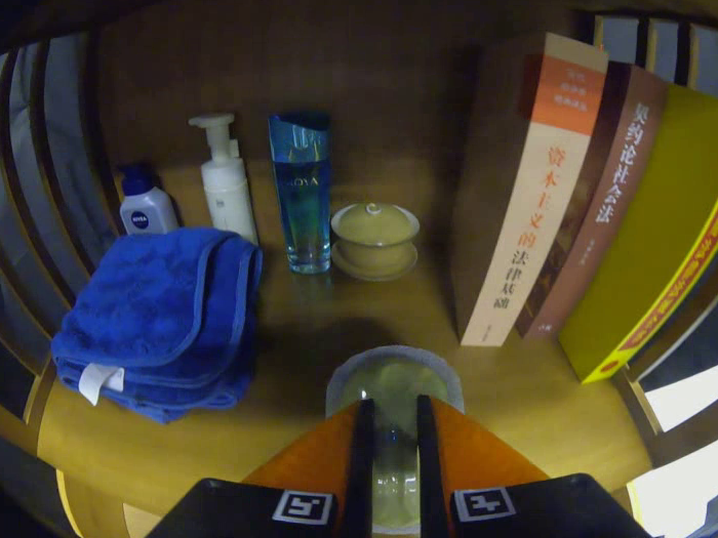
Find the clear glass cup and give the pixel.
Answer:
[394,382]

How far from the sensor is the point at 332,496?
64mm

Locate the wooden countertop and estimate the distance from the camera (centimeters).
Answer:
[525,394], 23.1 centimeters

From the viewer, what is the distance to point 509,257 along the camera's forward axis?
210 millimetres

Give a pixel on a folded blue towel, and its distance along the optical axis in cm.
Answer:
(161, 321), 20.7 cm

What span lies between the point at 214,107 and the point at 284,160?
4.69 inches

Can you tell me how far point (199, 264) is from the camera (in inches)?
8.86

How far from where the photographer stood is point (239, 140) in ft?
1.003

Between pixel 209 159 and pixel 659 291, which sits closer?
pixel 659 291

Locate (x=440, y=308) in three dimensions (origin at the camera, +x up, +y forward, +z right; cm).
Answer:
(-4.4, 31.2, 7.7)

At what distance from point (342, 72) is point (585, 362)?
371 mm

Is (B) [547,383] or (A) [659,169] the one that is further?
(B) [547,383]

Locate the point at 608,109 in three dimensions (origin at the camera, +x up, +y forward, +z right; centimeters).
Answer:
(11.6, 14.0, 15.0)

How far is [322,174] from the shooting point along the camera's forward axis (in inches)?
11.18

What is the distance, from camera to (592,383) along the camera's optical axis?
22.8 cm

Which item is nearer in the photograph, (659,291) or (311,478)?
(311,478)

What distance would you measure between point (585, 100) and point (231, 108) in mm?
304

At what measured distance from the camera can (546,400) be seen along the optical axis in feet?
0.732

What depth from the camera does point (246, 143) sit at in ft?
1.013

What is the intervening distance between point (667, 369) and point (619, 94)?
9.50 inches
